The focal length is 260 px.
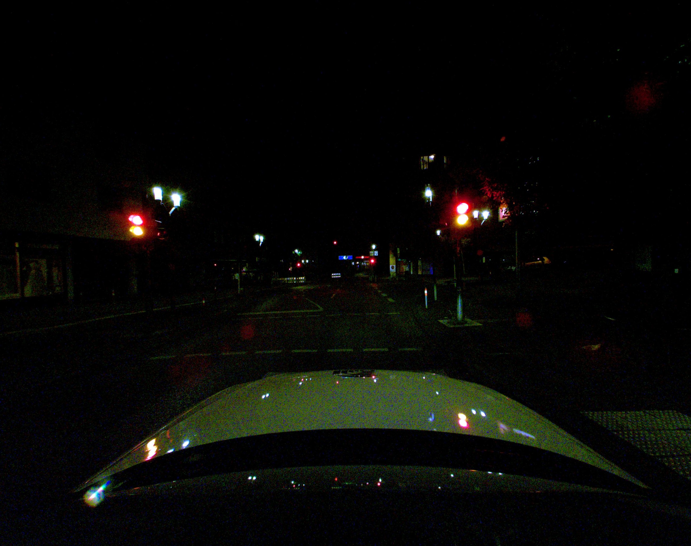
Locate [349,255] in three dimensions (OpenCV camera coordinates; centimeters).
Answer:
(-8, -377, 6258)

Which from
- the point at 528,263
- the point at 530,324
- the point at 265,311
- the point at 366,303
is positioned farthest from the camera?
the point at 528,263

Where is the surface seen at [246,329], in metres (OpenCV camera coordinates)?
(-2.96, 1.63, 7.34)

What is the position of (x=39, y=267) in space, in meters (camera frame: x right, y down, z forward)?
(-14.99, -0.19, 12.48)

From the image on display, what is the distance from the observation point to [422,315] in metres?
8.40

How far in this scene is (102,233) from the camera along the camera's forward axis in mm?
14260

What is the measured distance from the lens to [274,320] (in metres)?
8.47

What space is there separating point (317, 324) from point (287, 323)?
101 cm

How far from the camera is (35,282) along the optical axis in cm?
1238

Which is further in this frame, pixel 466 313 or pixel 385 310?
pixel 385 310

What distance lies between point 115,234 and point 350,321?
15706 mm

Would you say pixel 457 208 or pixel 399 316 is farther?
pixel 399 316

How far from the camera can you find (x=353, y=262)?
61700 mm

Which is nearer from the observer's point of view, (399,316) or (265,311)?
(399,316)

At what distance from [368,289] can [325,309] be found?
35.9 feet

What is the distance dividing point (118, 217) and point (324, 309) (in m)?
14.0

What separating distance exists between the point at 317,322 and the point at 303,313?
206 centimetres

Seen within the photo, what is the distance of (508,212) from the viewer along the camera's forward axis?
4868 millimetres

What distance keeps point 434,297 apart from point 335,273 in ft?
161

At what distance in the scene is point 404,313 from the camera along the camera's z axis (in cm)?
906

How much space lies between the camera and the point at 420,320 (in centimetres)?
769

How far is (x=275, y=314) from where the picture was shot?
9.94 metres

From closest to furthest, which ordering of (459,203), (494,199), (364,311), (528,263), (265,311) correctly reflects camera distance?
1. (494,199)
2. (459,203)
3. (364,311)
4. (265,311)
5. (528,263)
